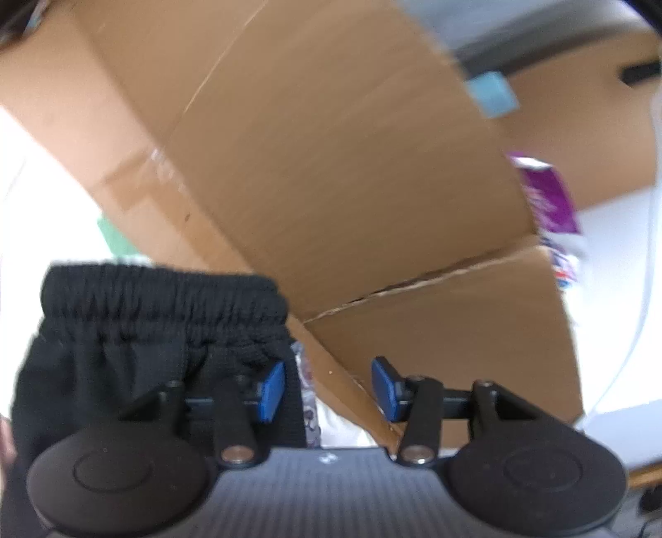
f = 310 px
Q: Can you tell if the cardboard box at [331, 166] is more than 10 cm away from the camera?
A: yes
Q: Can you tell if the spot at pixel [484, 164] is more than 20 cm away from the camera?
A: no
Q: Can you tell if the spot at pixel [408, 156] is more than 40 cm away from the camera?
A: no
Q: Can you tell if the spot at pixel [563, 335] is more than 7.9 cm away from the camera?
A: yes
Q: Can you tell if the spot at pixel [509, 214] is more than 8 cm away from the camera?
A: yes
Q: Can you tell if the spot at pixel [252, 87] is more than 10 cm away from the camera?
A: yes
